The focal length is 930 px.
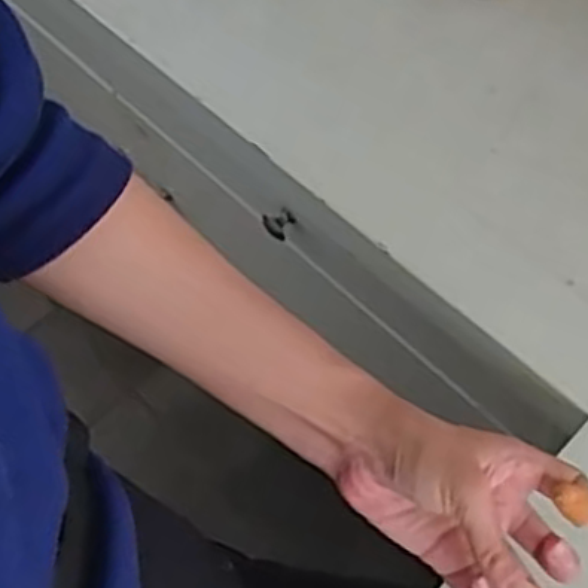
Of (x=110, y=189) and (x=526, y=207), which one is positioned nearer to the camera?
(x=110, y=189)

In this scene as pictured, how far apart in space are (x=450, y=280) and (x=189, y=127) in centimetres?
27.2

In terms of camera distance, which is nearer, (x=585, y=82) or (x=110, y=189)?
(x=110, y=189)

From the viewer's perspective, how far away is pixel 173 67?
0.70 meters

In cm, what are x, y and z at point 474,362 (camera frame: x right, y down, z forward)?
(11.7, 4.4, 60.2)

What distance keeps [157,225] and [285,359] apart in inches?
3.24

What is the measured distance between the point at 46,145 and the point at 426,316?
308mm

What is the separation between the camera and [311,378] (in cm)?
42.7

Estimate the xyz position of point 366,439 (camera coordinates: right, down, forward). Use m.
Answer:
(0.033, 0.063, 0.423)

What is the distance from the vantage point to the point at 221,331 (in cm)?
41.8

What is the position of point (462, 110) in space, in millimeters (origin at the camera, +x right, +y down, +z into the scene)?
(124, -135, 667)

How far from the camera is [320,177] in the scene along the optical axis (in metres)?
0.64

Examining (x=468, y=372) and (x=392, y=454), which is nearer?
(x=392, y=454)

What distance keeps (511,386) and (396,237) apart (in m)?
0.12

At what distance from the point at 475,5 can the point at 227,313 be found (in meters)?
0.40

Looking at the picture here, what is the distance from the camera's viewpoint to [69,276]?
402 millimetres

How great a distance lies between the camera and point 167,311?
1.355ft

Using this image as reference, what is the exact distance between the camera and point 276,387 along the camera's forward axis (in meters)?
0.42

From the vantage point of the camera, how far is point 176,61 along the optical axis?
70.9 centimetres

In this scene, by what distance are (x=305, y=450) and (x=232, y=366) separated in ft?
0.17

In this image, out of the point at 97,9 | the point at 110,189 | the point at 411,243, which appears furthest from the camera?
the point at 97,9

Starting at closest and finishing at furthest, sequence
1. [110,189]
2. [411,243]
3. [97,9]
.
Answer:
[110,189], [411,243], [97,9]

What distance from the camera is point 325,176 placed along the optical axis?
64.1 centimetres
